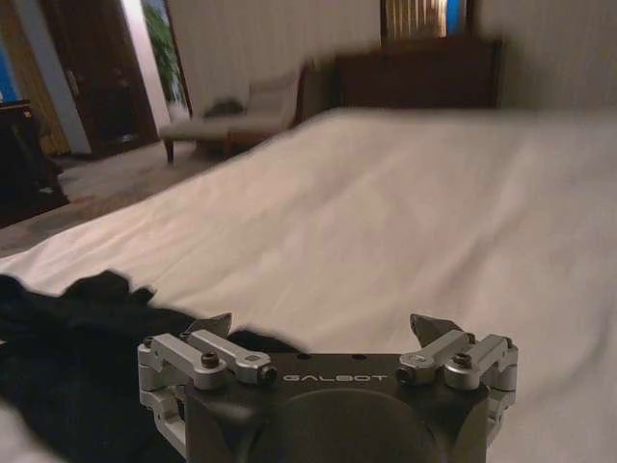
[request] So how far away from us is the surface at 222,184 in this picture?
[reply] 0.884 m
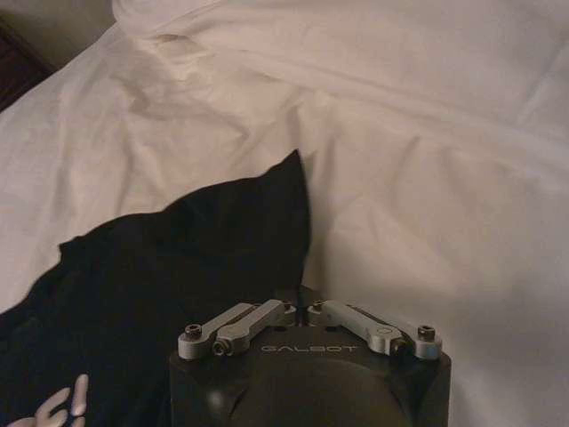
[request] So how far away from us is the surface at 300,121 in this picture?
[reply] 0.380 m
